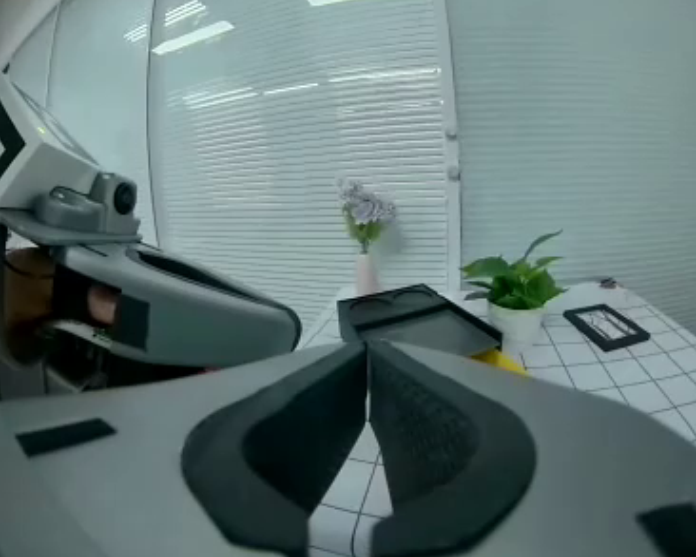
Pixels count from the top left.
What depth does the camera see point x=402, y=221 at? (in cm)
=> Approximately 78.9 cm.
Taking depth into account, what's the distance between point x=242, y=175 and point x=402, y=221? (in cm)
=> Approximately 54.0 cm.
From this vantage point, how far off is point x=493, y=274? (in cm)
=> Approximately 42.5 cm.
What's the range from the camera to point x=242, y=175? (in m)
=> Approximately 0.875 m.
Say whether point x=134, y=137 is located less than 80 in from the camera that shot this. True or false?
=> True.
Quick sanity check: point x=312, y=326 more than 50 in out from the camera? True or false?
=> False.
